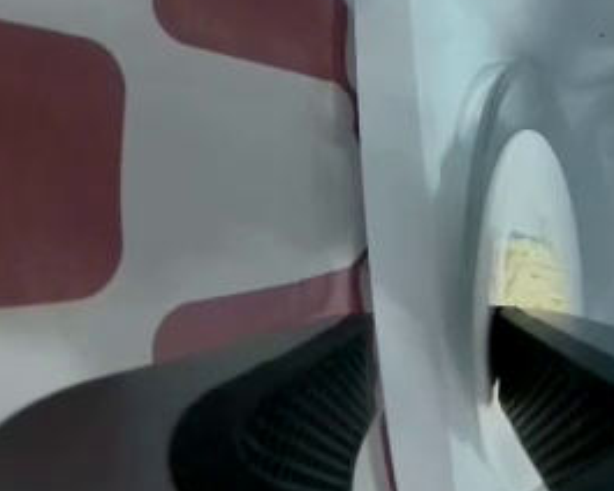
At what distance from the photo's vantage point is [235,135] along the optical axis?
11.4 cm

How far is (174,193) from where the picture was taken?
10.5 centimetres

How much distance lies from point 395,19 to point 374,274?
0.294 feet

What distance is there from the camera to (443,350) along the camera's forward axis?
0.108 m

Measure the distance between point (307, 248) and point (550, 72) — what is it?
233 millimetres

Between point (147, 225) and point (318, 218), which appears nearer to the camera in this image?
point (147, 225)

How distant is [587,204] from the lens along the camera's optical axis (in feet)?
0.838

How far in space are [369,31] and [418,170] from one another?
0.183 feet

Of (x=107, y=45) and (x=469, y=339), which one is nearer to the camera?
(x=107, y=45)

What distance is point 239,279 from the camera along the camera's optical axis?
0.118m

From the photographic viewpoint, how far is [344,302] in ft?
0.467

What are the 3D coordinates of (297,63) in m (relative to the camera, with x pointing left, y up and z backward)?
(0.007, 0.068, -0.125)

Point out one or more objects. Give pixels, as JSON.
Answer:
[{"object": "yellow food", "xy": [534, 274]}]

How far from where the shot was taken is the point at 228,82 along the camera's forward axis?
0.110 m

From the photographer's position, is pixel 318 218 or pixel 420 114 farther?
pixel 318 218

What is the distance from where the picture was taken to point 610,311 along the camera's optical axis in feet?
0.841

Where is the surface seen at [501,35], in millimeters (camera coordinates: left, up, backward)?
(-95, 105, -136)

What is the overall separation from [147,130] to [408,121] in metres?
0.079
